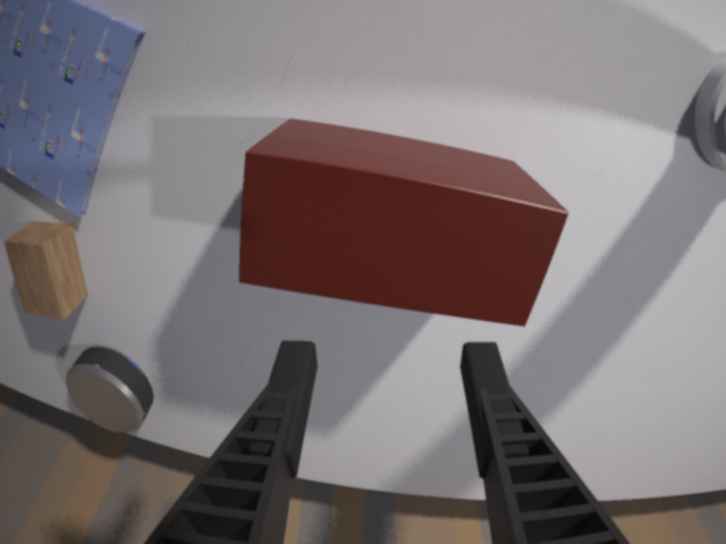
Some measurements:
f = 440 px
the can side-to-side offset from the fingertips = 239 millimeters to the left.
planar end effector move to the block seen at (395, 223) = 2 millimeters to the right; 3 millimeters up.
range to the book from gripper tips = 310 millimeters.
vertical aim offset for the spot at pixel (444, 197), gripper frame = 14 millimeters up.
